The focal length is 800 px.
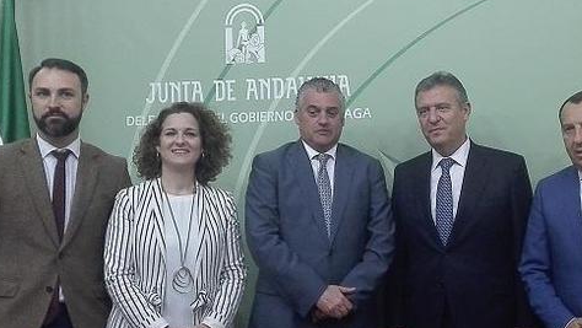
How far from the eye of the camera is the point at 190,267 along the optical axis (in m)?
2.71

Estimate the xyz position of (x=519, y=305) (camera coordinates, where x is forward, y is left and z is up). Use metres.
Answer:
(2.74, -0.80, -0.50)

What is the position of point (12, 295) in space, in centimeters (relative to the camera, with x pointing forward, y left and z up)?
(288, 94, -45)

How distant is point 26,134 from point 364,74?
4.86ft

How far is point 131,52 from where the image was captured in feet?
12.5

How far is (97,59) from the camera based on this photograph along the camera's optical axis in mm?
3859

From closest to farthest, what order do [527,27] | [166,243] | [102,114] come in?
1. [166,243]
2. [527,27]
3. [102,114]

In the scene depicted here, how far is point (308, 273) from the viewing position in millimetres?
2808

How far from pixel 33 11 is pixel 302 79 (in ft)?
4.44

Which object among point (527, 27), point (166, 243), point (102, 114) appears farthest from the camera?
point (102, 114)

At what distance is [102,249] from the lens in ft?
9.62

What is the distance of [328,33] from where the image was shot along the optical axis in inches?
139

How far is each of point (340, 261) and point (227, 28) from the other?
1314mm

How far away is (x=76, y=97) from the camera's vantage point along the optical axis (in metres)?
3.00

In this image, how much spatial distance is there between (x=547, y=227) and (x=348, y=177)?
0.74m

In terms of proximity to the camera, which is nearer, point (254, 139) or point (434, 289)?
point (434, 289)

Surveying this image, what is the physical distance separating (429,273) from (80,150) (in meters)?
1.33

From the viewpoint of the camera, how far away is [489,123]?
327cm

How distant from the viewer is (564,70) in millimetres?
3167

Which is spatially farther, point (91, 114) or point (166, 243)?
point (91, 114)

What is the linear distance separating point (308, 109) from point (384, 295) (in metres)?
0.75

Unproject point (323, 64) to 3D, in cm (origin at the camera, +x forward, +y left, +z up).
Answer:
(353, -14, 44)
